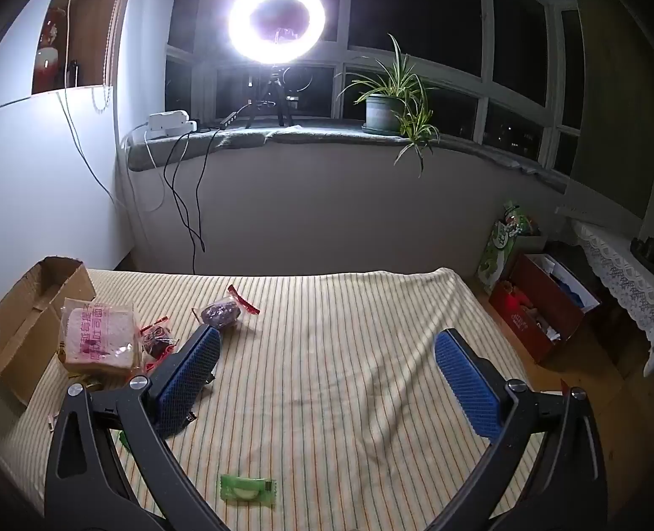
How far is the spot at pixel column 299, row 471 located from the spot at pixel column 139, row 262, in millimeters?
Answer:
My estimate is 839 millimeters.
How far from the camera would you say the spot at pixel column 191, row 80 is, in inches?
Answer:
Its depth is about 36.9 inches.
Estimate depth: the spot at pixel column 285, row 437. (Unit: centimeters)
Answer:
19.5 centimeters, roughly.
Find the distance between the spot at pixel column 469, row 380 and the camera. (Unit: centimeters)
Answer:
Roughly 7.5 centimeters from the viewpoint.
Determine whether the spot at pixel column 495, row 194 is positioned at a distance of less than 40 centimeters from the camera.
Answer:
no
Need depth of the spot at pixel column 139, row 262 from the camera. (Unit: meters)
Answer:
It's 0.713 meters away.
